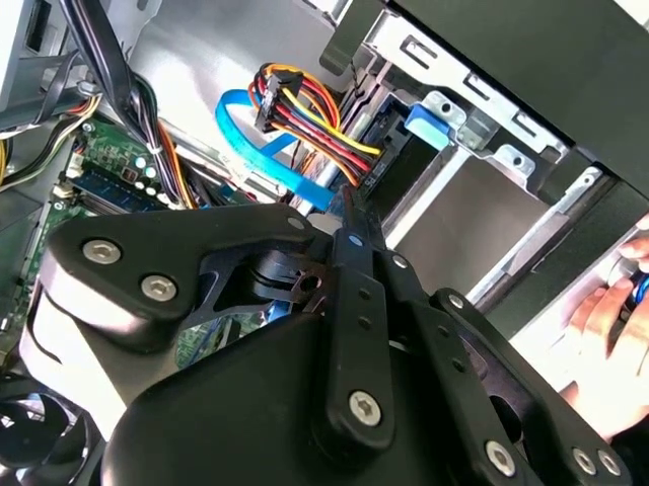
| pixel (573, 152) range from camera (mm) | 141 |
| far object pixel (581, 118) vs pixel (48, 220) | pixel (48, 220) |
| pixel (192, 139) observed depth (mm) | 306 |
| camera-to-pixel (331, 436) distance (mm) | 62 |
